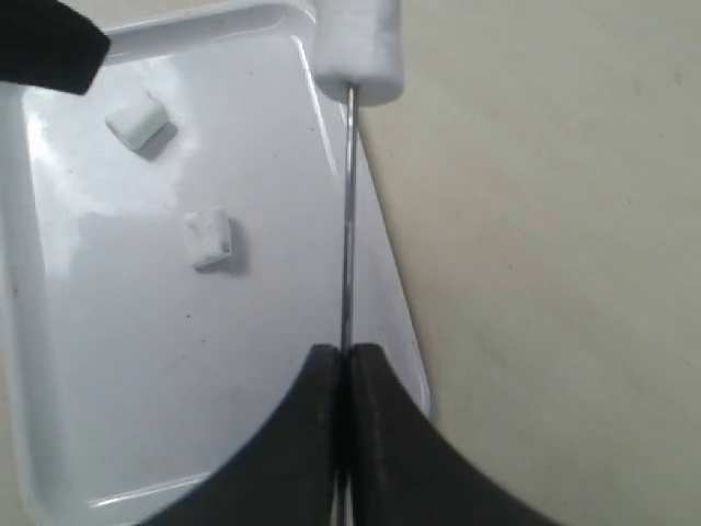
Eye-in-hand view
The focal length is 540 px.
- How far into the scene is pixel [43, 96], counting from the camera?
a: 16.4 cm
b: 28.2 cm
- b
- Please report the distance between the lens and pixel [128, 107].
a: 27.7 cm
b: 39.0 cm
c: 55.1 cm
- a
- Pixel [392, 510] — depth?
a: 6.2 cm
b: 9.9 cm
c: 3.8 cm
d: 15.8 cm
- a
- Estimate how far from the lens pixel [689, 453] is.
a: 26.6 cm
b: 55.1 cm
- a
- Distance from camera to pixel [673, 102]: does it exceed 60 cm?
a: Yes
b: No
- b
